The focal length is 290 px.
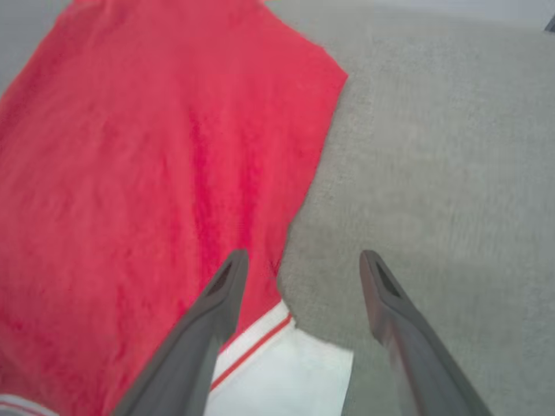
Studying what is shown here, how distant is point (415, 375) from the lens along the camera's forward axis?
0.200ft

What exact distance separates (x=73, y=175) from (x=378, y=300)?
242 millimetres

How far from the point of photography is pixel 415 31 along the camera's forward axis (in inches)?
9.69

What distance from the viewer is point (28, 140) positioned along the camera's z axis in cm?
24.5

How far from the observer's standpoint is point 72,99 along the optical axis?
0.847 feet

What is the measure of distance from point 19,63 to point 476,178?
45.3 centimetres

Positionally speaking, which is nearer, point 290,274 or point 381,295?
point 381,295

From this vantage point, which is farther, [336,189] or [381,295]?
[336,189]

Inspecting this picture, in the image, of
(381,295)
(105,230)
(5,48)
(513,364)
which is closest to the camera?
(381,295)

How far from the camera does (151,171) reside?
8.81 inches

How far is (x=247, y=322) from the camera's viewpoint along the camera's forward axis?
186mm

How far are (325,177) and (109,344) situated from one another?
0.595 ft

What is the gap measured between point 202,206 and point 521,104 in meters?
0.26

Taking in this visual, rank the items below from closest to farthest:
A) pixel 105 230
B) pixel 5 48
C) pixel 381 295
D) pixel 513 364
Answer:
1. pixel 381 295
2. pixel 513 364
3. pixel 105 230
4. pixel 5 48

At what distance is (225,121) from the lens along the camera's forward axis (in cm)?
22.8

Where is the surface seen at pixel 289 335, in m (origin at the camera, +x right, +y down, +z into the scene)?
(0.008, 0.080, 0.180)

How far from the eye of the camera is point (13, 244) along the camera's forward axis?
214 millimetres

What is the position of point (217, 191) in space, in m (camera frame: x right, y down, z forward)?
(-0.043, -0.012, 0.212)

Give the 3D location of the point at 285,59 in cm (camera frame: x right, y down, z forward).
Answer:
(0.7, -12.5, 23.8)

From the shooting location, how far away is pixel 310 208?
0.664ft

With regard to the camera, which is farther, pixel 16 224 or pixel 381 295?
pixel 16 224

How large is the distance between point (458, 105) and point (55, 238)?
1.040 ft

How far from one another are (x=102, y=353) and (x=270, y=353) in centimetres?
10.8
